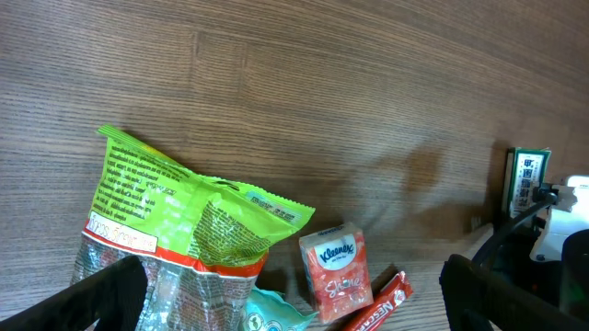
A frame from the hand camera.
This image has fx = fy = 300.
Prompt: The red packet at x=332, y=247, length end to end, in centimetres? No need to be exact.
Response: I make the red packet at x=332, y=247 about 7 cm.

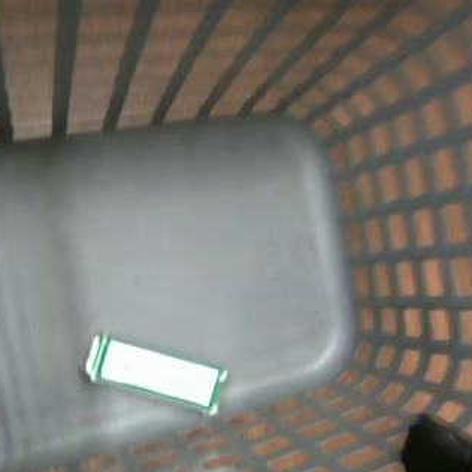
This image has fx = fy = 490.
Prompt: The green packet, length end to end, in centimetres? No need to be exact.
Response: I make the green packet about 10 cm.

